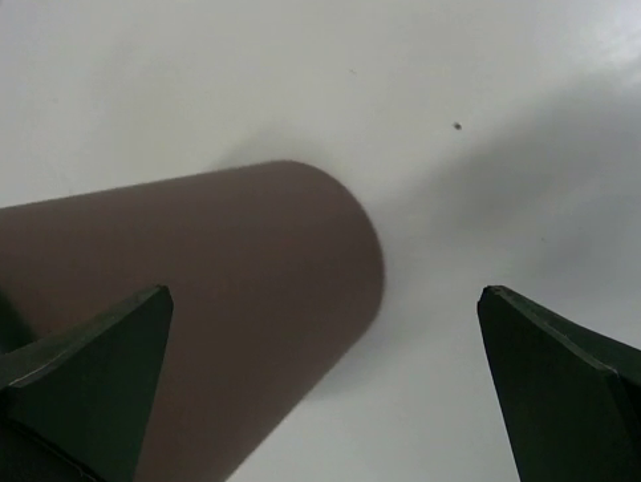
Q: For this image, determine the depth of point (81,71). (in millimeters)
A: Approximately 505 mm.
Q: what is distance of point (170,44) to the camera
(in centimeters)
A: The depth is 42.7 cm.
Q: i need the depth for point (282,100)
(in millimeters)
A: It's 379 mm away.
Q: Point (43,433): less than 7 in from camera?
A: yes
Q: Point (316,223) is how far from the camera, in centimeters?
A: 32.3 cm or so.
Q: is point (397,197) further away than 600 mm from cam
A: no
